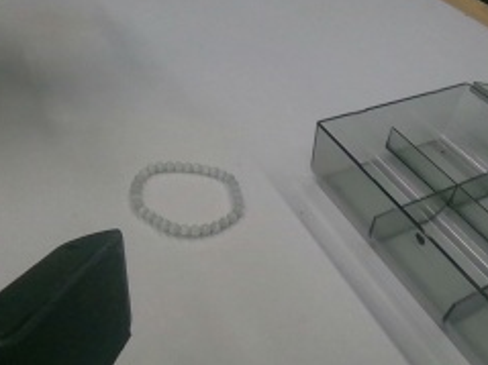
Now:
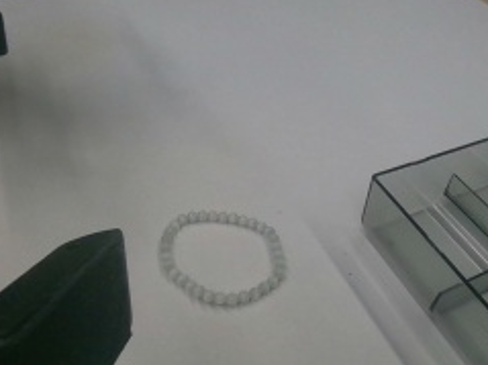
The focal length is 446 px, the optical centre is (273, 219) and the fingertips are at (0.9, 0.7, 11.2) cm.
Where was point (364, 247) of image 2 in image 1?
[314, 191]
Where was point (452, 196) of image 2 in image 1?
[392, 148]
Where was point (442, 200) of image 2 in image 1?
[384, 153]
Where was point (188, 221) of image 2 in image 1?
[157, 170]
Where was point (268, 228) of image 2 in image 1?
[229, 175]
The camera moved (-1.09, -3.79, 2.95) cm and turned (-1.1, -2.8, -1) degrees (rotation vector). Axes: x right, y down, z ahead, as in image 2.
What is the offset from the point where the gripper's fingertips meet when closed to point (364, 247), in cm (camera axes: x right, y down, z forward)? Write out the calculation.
Same point in image 1: (314, 191)
Lens distortion: small
Without the rotation = (314, 191) rotated by (1.1, 2.8, 1) degrees = (337, 183)
Parallax in y = 183 - 247 = -64 px
Pixels from centre = 183 - 219 = -36 px
Depth = (focal length · move down - pixels from centre · move ahead) / parallax = (446 · (-3.79) - (-36) · 2.95) / (-64) = (-1690.34 - (-106.2)) / (-64) = -1584.14 / (-64) = 24.8 cm
Right of the camera = (x - centre x) · depth / focal length = (364 - 273) · 24.8 / 446 = 5.1 cm
Down from the camera = (y - centre y) · depth / focal length = (247 - 219) · 24.8 / 446 = 1.6 cm
Offset = (right, down, depth) - fingertips = (5.1, 1.6, 24.8) - (0.9, 0.7, 11.2) = (4.2, 0.9, 13.6) cm
Is that point where the fingertips would close? no
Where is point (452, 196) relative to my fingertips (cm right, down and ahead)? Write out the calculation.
Same point in image 1: (392, 148)
Lens distortion: small
Without the rotation = (392, 148) rotated by (1.1, 2.8, 1) degrees = (417, 140)
Parallax in y = 140 - 196 = -56 px
Pixels from centre = 140 - 219 = -79 px
Depth = (focal length · move down - pixels from centre · move ahead) / parallax = (446 · (-3.79) - (-79) · 2.95) / (-56) = (-1690.34 - (-233.05)) / (-56) = -1457.29 / (-56) = 26.0 cm
Right of the camera = (x - centre x) · depth / focal length = (452 - 273) · 26.0 / 446 = 10.4 cm
Down from the camera = (y - centre y) · depth / focal length = (196 - 219) · 26.0 / 446 = -1.3 cm
Offset = (right, down, depth) - fingertips = (10.4, -1.3, 26.0) - (0.9, 0.7, 11.2) = (9.5, -2.0, 14.8) cm
Is that point where the fingertips would close? no
